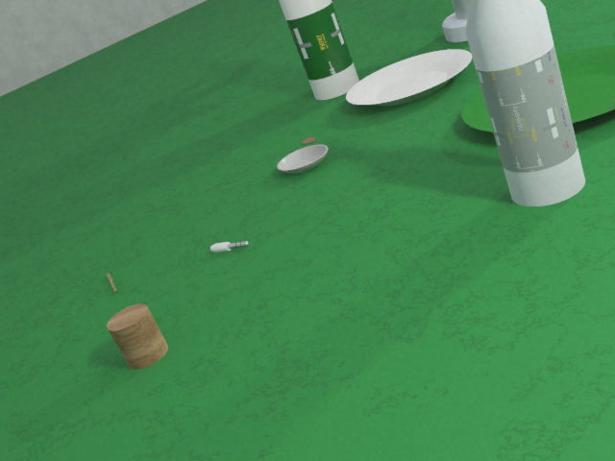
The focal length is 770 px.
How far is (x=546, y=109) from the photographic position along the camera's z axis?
0.738 metres

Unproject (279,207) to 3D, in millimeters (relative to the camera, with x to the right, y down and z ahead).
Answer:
(-38, -30, 1032)

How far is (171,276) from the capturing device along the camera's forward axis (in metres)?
0.963

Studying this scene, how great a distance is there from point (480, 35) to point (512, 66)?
0.042m

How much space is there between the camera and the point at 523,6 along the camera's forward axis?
70.3 centimetres

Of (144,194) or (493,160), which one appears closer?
(493,160)

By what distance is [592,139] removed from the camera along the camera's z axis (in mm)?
875

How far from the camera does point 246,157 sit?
1280 millimetres

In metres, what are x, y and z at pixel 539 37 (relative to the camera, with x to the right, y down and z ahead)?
(0.215, -0.178, 0.713)

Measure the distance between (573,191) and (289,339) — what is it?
322mm

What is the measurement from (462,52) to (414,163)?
1.223ft

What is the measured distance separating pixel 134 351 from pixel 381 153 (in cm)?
46.9

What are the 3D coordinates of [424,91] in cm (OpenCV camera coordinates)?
(18.0, -21.4, 118.5)

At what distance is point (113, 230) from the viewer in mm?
1193

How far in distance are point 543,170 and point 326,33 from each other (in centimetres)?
68.8

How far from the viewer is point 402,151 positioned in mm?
1052

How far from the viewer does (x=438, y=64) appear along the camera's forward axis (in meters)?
1.313

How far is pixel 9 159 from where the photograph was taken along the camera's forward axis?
6.504 feet

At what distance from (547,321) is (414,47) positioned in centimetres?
98.7
